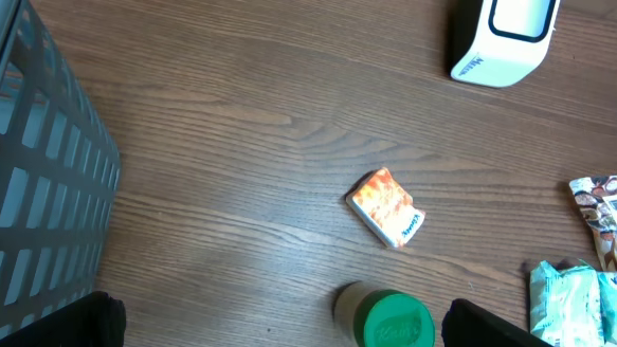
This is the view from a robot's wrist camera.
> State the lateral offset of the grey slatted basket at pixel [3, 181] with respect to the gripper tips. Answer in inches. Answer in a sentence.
Taken left-right from the claw, the grey slatted basket at pixel [3, 181] is located 4.4 in to the left.
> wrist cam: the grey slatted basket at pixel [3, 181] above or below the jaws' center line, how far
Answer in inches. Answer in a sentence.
The TCP, moving up or down in the tool frame to center on the grey slatted basket at pixel [3, 181], needs to go 0.6 in up.
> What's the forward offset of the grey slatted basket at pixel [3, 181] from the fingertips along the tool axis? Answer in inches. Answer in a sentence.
Moving straight along its axis, the tool tip reaches the level of the grey slatted basket at pixel [3, 181] after 2.1 in.
